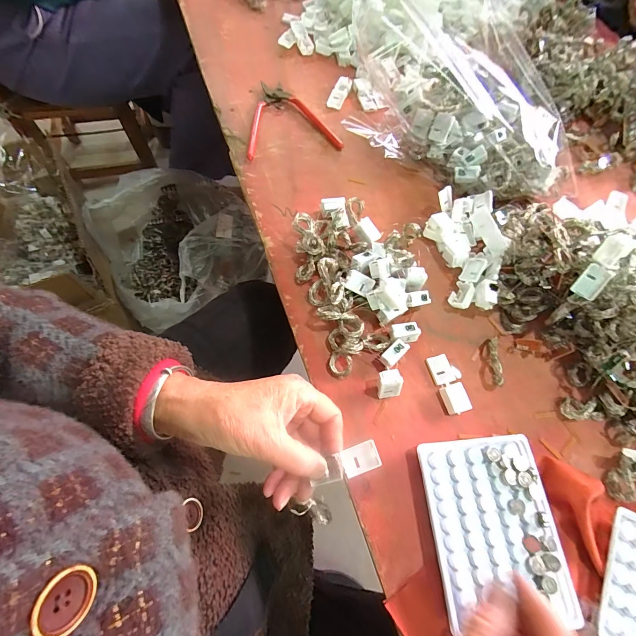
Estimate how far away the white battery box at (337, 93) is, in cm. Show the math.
Edge pixels: (348, 77), (331, 108)
True size across the view ≈ 5.0 cm
Size in the image = √((348 − 331)² + (108 − 77)²) = 35 px
Focal length ≈ 340 px
Depth = focal length × true size / size in the image = 340 × 5.0 / 35 = 48.6 cm
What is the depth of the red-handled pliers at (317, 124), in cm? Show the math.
Edge pixels: (247, 145), (343, 145)
True size across the view ≈ 12.7 cm
Size in the image = 343 − 247 = 96 px
Depth = focal length × true size / size in the image = 340 × 12.7 / 96 = 45.0 cm
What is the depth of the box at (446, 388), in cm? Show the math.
Edge pixels: (438, 355), (462, 413)
True size across the view ≈ 5.9 cm
Size in the image = √((462 − 438)² + (413 − 355)²) = 63 px
Depth = focal length × true size / size in the image = 340 × 5.9 / 63 = 31.8 cm
